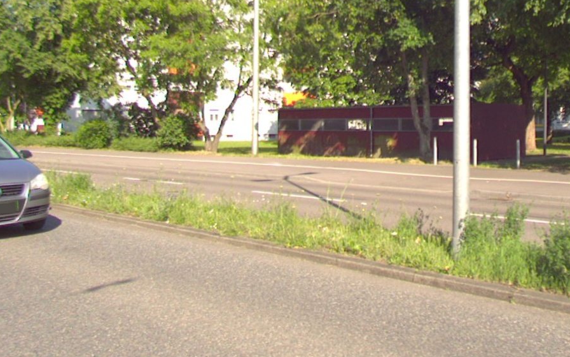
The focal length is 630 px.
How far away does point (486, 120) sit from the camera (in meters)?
24.6

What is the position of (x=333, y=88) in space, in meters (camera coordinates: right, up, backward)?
(3.37, 5.92, -43.01)

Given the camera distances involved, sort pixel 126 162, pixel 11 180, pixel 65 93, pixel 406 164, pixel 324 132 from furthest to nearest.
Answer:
pixel 65 93
pixel 324 132
pixel 126 162
pixel 406 164
pixel 11 180

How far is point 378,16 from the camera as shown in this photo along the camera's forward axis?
2184 centimetres

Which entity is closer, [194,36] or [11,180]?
[11,180]

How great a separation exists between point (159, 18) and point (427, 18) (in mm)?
14240

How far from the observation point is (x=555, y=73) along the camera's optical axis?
29.2 m

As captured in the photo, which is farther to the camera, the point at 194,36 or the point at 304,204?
the point at 194,36

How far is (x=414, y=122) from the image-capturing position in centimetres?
2535

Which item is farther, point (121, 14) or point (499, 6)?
point (121, 14)

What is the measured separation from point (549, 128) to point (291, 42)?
2934 centimetres

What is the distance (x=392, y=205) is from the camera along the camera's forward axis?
1188cm

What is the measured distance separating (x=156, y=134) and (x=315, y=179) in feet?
77.9

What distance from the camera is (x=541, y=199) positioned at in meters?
12.6

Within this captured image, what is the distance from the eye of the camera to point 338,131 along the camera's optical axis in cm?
2871

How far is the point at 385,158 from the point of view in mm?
24641

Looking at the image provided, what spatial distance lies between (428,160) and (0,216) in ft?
50.8

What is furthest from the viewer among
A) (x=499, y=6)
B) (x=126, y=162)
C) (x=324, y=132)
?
(x=324, y=132)

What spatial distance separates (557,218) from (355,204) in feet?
12.3

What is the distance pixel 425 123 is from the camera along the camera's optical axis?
75.2 feet

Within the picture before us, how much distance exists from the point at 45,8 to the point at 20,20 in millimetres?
1589

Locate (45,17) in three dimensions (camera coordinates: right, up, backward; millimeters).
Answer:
(-15142, 10147, -42899)

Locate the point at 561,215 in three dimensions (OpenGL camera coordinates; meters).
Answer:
(4.53, -0.62, -10.00)
